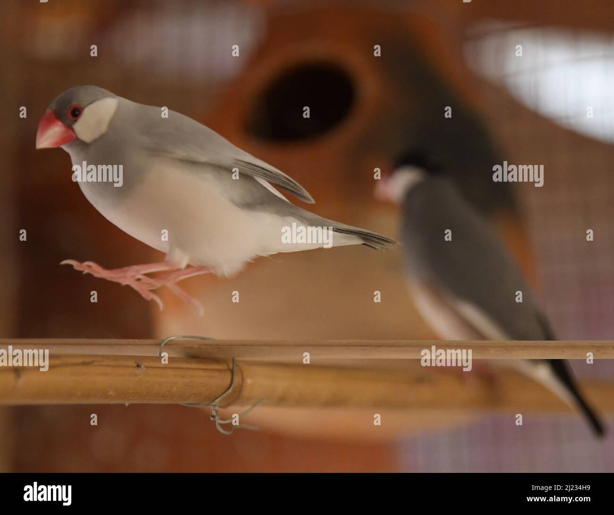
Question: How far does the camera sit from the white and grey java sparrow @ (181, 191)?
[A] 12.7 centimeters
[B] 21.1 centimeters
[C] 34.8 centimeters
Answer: C

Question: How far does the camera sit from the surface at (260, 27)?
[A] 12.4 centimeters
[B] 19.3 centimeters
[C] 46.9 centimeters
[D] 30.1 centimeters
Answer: C

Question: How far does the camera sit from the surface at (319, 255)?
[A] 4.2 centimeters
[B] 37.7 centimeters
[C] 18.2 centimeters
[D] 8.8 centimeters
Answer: B

